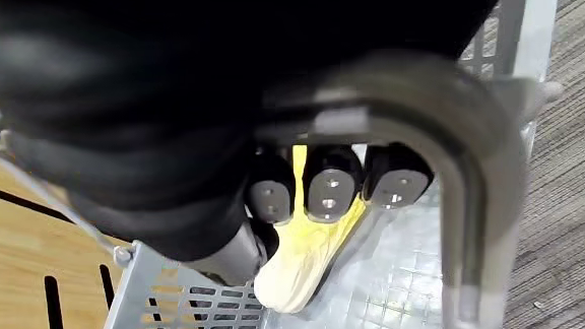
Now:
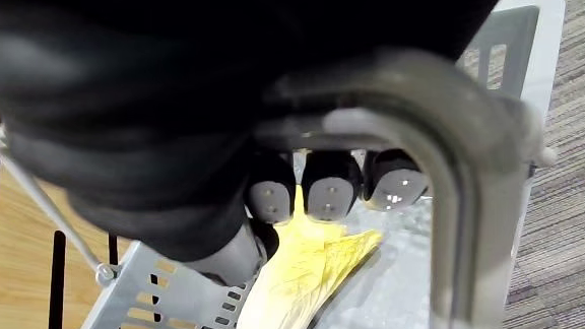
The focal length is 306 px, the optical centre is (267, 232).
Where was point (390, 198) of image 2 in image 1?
on the gripper
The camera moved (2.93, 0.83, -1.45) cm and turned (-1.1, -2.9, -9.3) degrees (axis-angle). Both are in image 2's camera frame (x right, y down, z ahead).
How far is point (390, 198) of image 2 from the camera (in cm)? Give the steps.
Same point in image 1: it moves with the camera, so can't triangulate
Depth ~ 9.2 cm
